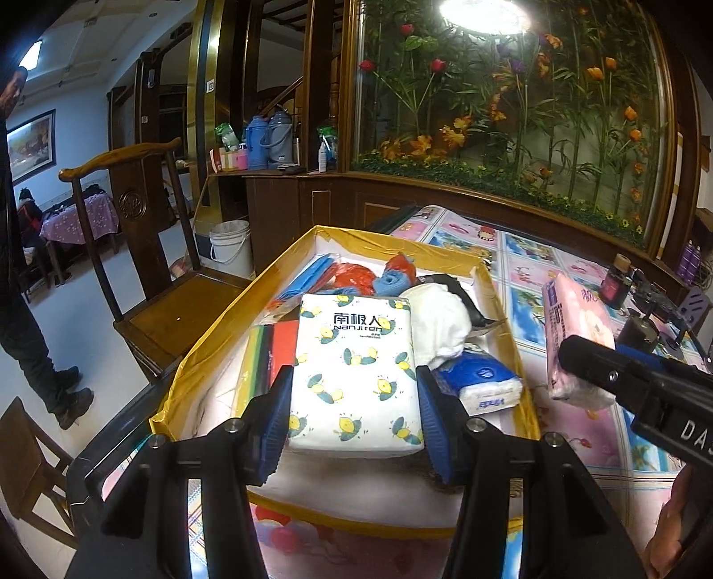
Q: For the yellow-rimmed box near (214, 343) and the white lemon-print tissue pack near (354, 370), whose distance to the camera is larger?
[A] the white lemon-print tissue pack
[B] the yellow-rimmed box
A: B
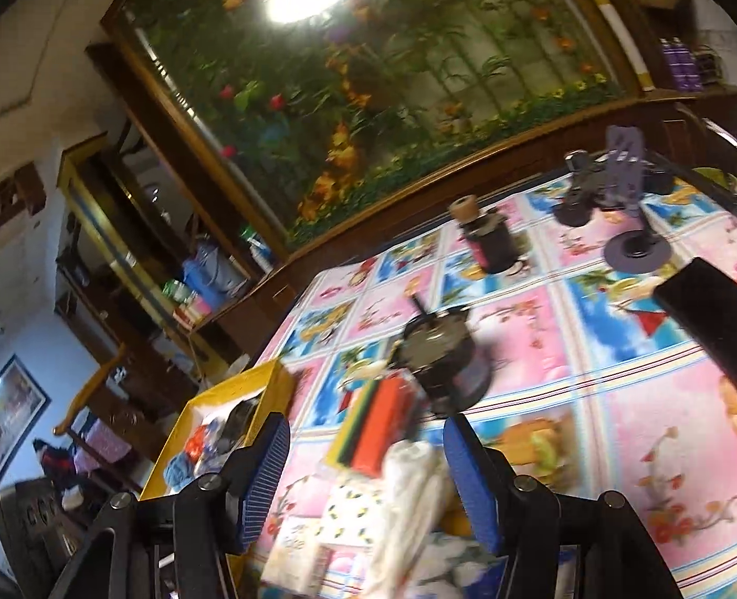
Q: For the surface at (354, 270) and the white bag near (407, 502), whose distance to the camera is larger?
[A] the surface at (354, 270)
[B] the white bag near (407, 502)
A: A
